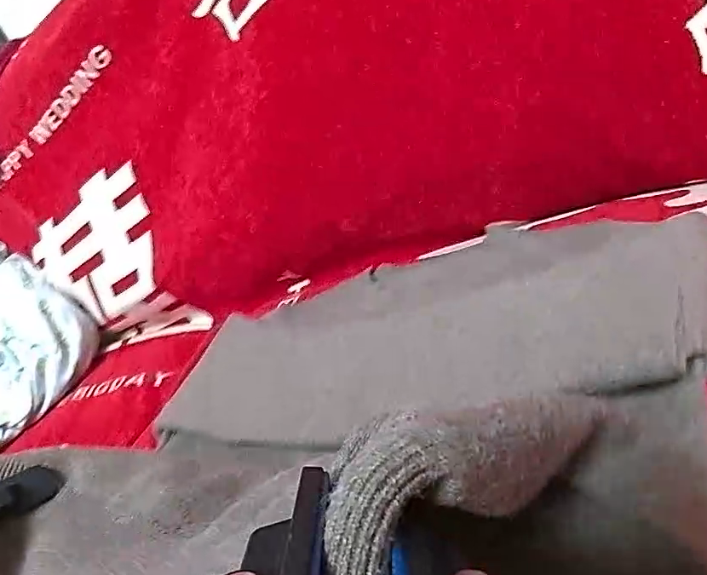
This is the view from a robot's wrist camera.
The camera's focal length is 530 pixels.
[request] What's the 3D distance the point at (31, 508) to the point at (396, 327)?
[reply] It's about 27.8 centimetres.
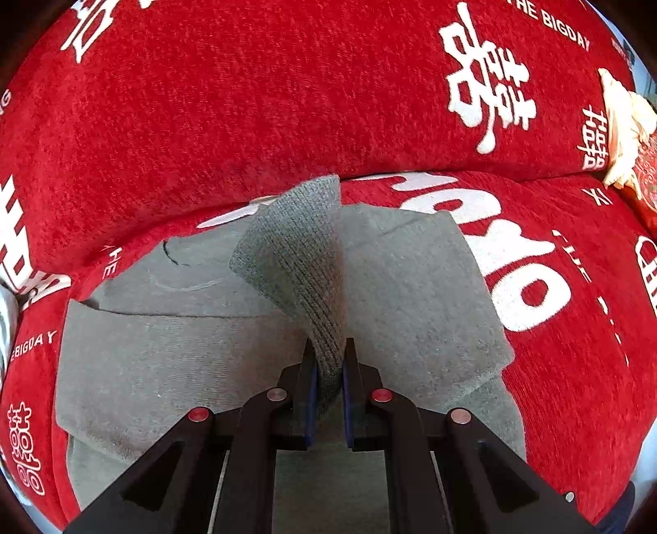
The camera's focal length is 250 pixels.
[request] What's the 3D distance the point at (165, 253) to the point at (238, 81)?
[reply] It's about 20.2 centimetres.
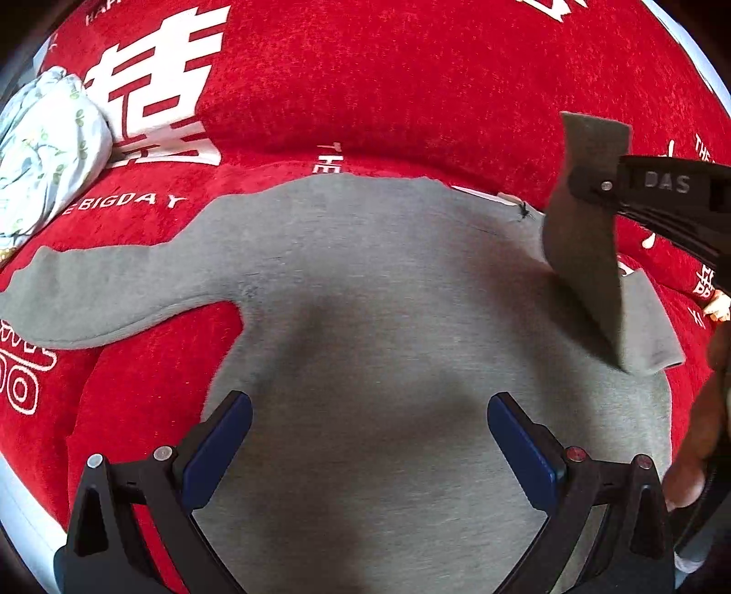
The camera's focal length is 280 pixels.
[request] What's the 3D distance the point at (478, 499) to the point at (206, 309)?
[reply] It's about 19.8 centimetres.
